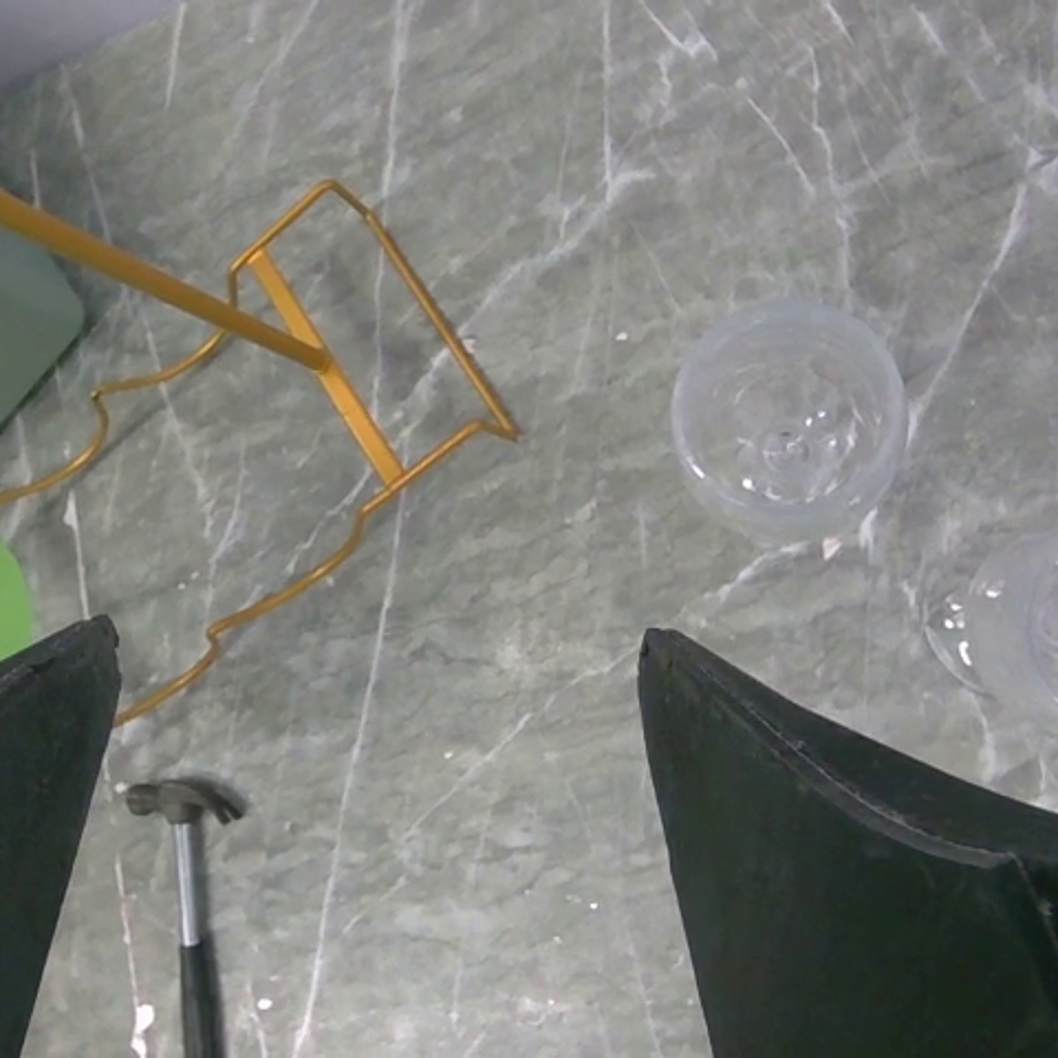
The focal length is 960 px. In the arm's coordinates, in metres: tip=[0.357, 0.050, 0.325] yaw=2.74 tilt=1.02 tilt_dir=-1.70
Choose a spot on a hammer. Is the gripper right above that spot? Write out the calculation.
Hammer: pixel (181, 799)
Going straight down, the gripper lands at: (682, 626)
Offset right in the picture ≈ -0.264 m
Offset up in the picture ≈ -0.095 m
Picture right, in the arm's axes = (cos(yaw), sin(yaw)) = (cos(2.74), sin(2.74)) = (-0.920, 0.391)
Picture up, in the arm's axes = (-sin(yaw), cos(yaw)) = (-0.391, -0.920)
Move = offset right * picture right + offset up * picture up = -0.264 * (-0.920, 0.391) + (-0.095) * (-0.391, -0.920) = (0.280, -0.016) m
Target = tip + move = (0.357, 0.050) + (0.280, -0.016) = (0.637, 0.034) m
Distance to move = sqrt(0.280^2 + (-0.016)^2) = 0.280 m
Lined up (within 0.02 m)? 0.280 >= 0.02, so no
